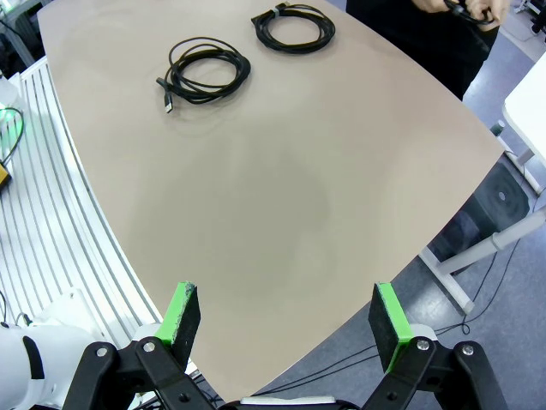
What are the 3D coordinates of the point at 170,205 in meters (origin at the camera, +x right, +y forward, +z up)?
(-0.134, 0.388, 0.000)

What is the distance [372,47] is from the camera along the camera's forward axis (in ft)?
1.709

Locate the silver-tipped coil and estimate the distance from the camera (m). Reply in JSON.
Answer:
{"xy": [236, 72], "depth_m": 0.479}

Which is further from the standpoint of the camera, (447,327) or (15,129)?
(447,327)

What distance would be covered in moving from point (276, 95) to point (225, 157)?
13.5 centimetres

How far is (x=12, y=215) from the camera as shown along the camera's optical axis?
53.3 centimetres

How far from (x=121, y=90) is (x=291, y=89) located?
0.296 metres

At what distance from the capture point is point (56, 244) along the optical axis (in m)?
0.510

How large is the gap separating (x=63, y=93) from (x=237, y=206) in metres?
0.433

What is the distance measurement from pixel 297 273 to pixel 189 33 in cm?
49.3

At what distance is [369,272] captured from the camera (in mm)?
358

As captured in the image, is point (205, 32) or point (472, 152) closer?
point (472, 152)

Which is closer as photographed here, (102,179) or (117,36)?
(102,179)

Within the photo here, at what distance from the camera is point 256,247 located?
0.368 m

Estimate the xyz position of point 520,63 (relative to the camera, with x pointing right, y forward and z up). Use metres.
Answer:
(2.274, 1.957, 1.318)

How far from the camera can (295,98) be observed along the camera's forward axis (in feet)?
1.509

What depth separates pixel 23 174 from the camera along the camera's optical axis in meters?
0.575

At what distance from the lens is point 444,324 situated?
1140mm
